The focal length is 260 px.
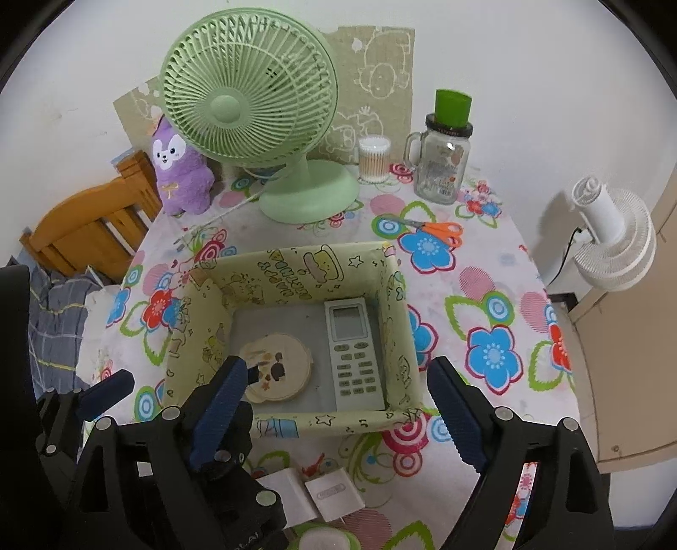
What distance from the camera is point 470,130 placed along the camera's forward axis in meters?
0.28

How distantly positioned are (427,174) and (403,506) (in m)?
0.43

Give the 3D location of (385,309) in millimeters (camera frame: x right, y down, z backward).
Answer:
(43, 17, -223)

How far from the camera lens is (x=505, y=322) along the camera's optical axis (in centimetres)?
27.3

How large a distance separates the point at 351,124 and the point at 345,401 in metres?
0.45

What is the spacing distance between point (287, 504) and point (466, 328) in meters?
0.26

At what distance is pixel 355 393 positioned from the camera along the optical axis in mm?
224

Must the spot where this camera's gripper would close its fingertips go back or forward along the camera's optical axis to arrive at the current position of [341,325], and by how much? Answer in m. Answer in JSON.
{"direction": "forward", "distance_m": 0.133}

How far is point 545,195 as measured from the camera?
498 millimetres

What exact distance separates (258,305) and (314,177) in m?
0.25

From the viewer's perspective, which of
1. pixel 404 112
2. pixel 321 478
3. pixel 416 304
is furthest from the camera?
pixel 404 112

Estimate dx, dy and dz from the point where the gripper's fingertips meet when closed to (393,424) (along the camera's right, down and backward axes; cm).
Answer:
(3.5, 5.0, -1.8)

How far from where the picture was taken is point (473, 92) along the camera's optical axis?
32.9cm

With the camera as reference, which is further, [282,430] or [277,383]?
[277,383]

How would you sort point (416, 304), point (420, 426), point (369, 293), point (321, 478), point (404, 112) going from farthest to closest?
point (404, 112)
point (416, 304)
point (369, 293)
point (420, 426)
point (321, 478)

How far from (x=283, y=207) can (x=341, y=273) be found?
0.20 metres

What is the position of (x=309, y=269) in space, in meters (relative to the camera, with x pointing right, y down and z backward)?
(-0.026, -0.019, -0.245)

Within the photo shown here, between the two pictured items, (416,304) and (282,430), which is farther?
(416,304)

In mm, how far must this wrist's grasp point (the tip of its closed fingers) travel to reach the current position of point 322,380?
137

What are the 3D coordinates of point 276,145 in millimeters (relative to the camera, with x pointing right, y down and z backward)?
(-66, -159, -251)

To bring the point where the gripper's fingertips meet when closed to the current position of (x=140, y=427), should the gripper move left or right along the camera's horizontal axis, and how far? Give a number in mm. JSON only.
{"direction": "left", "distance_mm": 65}

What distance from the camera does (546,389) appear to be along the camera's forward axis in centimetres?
21.8

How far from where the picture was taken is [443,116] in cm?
27.9

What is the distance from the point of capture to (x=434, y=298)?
0.985 ft

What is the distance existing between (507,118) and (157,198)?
0.78 meters

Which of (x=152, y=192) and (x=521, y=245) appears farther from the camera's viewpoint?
(x=152, y=192)

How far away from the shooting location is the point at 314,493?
0.582 feet
